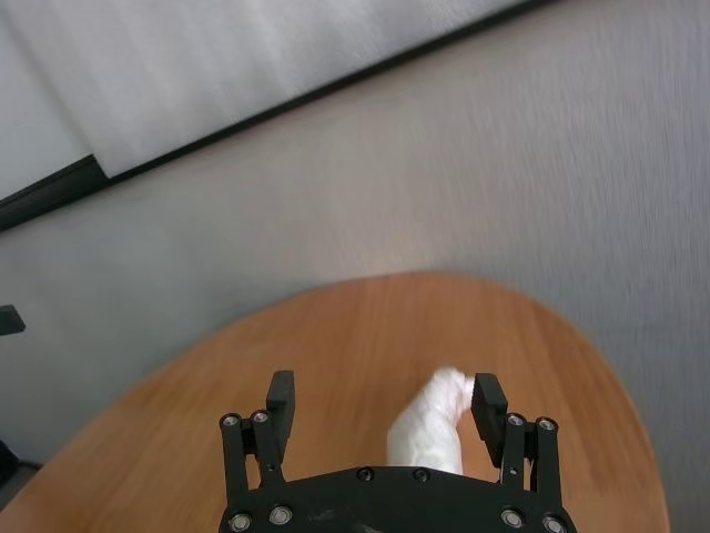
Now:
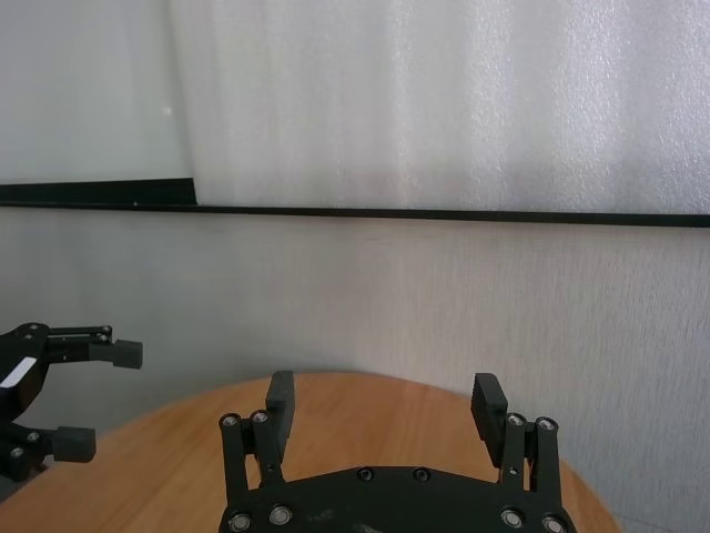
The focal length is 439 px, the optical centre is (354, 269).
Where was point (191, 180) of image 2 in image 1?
[92, 156]
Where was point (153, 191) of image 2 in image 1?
[65, 181]
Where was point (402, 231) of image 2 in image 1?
[305, 126]
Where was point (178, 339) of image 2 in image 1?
[154, 320]
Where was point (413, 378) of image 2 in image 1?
[372, 273]
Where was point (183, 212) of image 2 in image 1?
[100, 191]
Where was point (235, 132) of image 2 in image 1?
[107, 84]
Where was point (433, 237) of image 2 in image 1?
[336, 119]
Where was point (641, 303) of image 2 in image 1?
[558, 108]
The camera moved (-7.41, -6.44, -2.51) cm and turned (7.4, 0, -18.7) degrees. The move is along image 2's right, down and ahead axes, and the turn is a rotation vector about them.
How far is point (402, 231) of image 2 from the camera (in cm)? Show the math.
Same point in image 1: (305, 126)
Lens distortion: small
With the camera's turn undone = (305, 126) rotated by (-7.4, 0, 18.7) degrees = (344, 178)
Parallax in x = 344 - 402 = -58 px
Pixels from centre = 344 - 354 = -10 px
Depth = (focal length * move right - pixels from centre * move ahead) / parallax = (439 * (-7.41) - (-10) * (-2.51)) / (-58) = (-3252.99 - 25.1) / (-58) = -3278.09 / (-58) = 56.5 cm
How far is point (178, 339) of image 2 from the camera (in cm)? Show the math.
Same point in image 1: (154, 320)
Lens distortion: small
With the camera's turn undone = (154, 320) rotated by (-7.4, 0, 18.7) degrees = (136, 309)
Parallax in x = 136 - 178 = -42 px
Pixels from centre = 136 - 354 = -218 px
Depth = (focal length * move right - pixels from centre * move ahead) / parallax = (439 * (-7.41) - (-218) * (-2.51)) / (-42) = (-3252.99 - 547.18) / (-42) = -3800.17 / (-42) = 90.5 cm
